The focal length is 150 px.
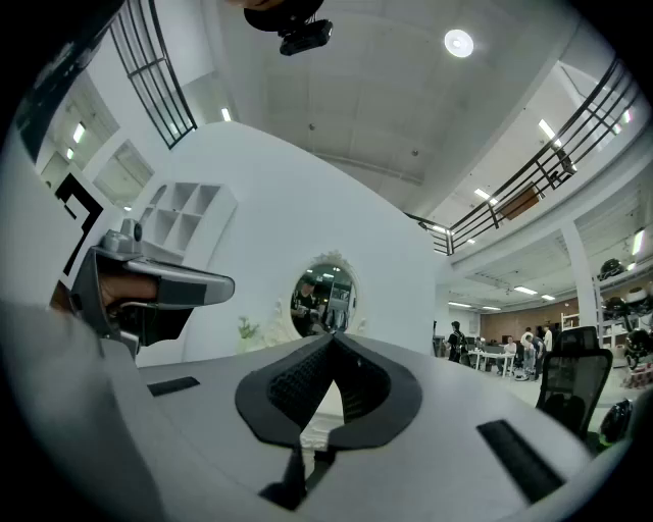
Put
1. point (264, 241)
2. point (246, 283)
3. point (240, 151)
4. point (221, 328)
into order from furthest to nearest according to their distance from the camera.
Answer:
1. point (240, 151)
2. point (264, 241)
3. point (246, 283)
4. point (221, 328)

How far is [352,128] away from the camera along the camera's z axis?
11.850ft

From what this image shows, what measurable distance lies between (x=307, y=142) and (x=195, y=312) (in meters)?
5.384

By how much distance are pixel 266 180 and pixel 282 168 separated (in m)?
0.225

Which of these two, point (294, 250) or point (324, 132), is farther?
point (324, 132)

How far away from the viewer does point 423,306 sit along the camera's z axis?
42.49 inches

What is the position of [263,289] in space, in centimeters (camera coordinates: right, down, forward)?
(-47.4, 20.5, 101.1)

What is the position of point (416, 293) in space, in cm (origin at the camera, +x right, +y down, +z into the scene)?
(66.7, 26.3, 110.7)

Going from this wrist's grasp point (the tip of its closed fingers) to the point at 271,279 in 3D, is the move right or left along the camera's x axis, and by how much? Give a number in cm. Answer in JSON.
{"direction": "left", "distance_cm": 41.5}

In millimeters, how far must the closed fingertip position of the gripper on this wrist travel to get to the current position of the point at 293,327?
924

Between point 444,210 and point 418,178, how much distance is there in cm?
137.7

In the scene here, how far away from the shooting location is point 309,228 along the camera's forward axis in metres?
1.198

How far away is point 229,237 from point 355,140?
4676 mm

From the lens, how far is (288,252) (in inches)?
43.99

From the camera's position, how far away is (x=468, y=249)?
2.485 meters

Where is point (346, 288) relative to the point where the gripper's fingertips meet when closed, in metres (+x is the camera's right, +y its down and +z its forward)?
(0.110, 0.148, 0.967)

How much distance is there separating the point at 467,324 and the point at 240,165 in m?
6.988

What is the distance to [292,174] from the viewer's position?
1399mm

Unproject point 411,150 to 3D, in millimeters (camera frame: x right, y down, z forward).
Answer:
(2329, -3199, 3639)

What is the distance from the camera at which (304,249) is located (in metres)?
1.136

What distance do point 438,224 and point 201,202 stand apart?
15.295 ft

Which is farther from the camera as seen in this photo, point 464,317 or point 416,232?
point 464,317

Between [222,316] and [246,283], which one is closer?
[222,316]

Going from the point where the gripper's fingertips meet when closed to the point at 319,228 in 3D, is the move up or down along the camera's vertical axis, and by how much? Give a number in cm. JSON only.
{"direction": "up", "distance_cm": 29.8}

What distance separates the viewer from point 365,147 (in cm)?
404.1

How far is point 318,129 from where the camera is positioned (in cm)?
380.4

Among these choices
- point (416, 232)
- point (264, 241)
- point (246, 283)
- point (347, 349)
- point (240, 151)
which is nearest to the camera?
point (347, 349)
